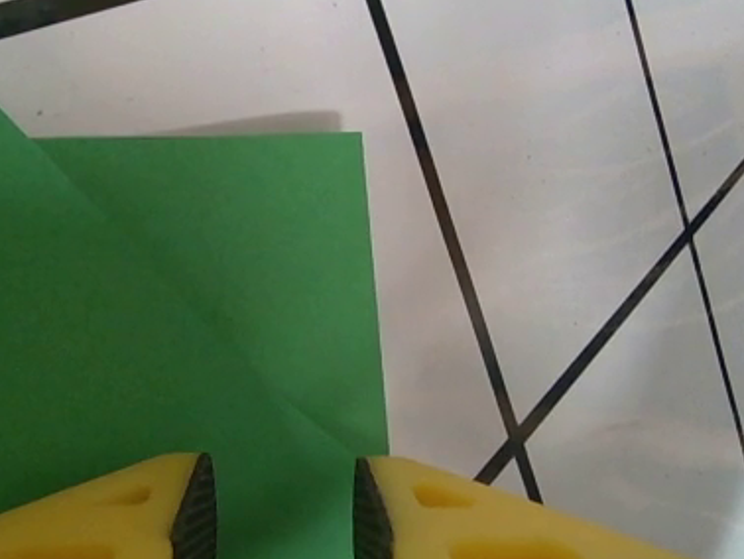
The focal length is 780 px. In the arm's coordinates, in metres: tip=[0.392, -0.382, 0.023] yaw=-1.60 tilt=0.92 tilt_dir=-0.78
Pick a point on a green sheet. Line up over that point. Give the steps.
Green sheet: pixel (189, 276)
Where the gripper would land: (225, 477)
Error right in the image ≈ -0.006 m
Error up in the image ≈ 0.026 m
Image right, in the arm's axes = (cos(yaw), sin(yaw)) = (cos(-1.60), sin(-1.60)) = (-0.029, -1.000)
Image up, in the arm's axes = (-sin(yaw), cos(yaw)) = (1.000, -0.029)
Move = error right · image right + error up · image up = -0.006 · (-0.029, -1.000) + 0.026 · (1.000, -0.029) = (0.026, 0.005) m
New position = tip + move = (0.392, -0.382) + (0.026, 0.005) = (0.418, -0.377) m
Distance to move = √(0.026² + 0.005²) = 0.026 m
Lined up before moving (within 0.02 m)? 0.026 ≥ 0.02, so no
